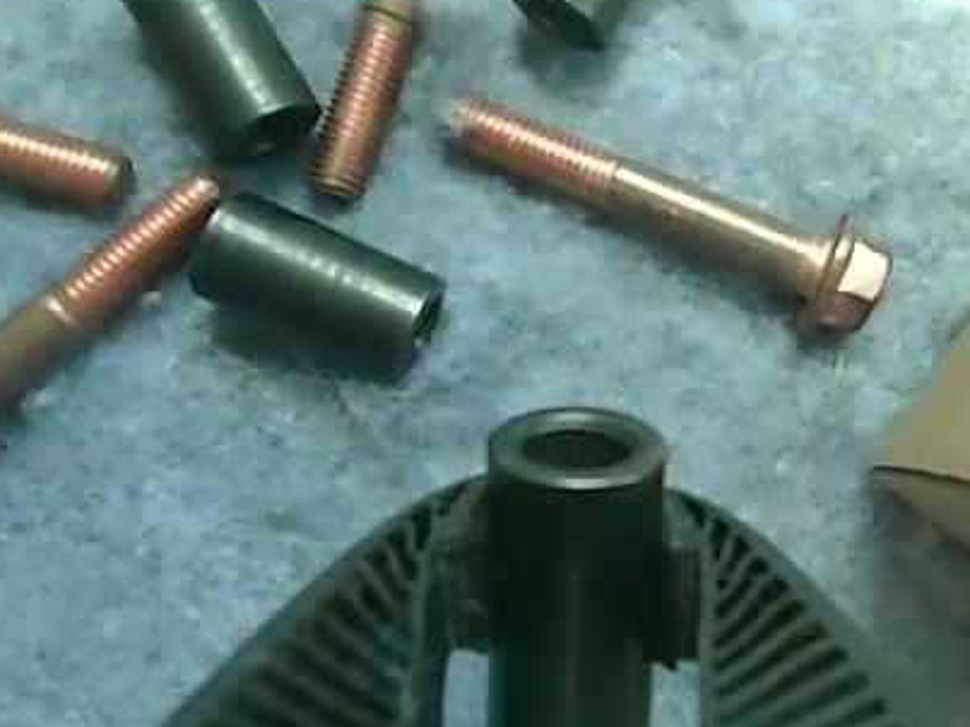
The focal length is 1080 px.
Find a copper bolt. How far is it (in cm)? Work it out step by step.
Pixel: (836, 273)
Edge pixels: (533, 121), (877, 298)
Size in the image = √((877 - 533)² + (298 - 121)²) = 387 px
Real size ≈ 6.1 cm
Depth = focal length · real size / size in the image = 1080 · 6.1 / 387 = 17.0 cm
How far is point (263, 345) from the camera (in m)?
0.172
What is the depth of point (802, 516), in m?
0.175
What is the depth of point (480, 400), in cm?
17.3
